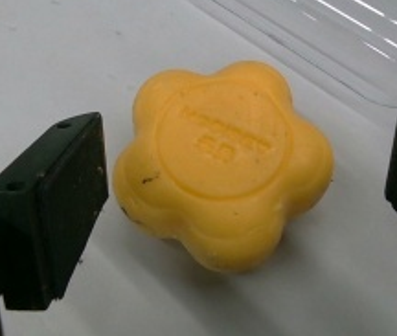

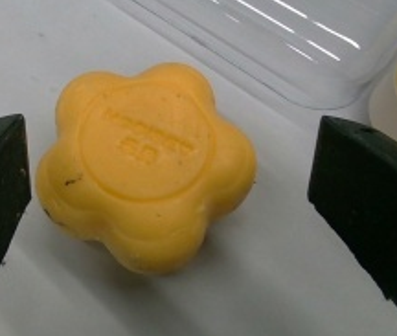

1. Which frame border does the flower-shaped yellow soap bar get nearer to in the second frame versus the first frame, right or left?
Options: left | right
left
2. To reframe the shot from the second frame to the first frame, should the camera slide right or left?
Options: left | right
left
